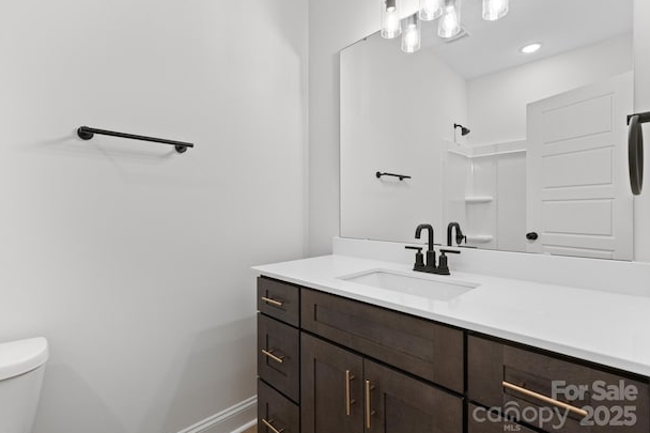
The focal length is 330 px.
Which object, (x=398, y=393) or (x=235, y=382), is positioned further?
(x=235, y=382)

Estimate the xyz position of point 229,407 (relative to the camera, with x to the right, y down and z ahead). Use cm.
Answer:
(-48, 96, 163)

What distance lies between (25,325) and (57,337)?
4.2 inches

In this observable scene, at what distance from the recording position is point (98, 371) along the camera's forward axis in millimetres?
1235

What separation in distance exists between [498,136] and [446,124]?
223mm

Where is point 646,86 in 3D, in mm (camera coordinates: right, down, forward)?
(960, -390, 987)

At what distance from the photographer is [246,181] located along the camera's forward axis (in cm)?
169

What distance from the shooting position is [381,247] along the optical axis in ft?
5.38

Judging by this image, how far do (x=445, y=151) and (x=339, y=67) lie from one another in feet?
2.70

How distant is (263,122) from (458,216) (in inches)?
43.3

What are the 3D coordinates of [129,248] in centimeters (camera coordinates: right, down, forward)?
(-79, 13, 131)

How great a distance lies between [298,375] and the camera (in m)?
1.21

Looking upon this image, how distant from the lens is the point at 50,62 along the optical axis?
3.66 ft

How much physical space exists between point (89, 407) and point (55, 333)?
33 cm

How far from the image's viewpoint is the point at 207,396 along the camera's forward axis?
1558mm

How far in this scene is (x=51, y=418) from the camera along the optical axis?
113 centimetres

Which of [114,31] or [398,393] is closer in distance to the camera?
[398,393]

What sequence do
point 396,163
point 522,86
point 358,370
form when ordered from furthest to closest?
point 396,163
point 522,86
point 358,370

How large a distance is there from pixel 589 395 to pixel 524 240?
672 mm

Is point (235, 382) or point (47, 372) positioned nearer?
point (47, 372)

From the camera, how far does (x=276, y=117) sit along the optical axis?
1.83 metres

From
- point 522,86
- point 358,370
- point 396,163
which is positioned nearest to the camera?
point 358,370

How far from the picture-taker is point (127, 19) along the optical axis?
1291 mm
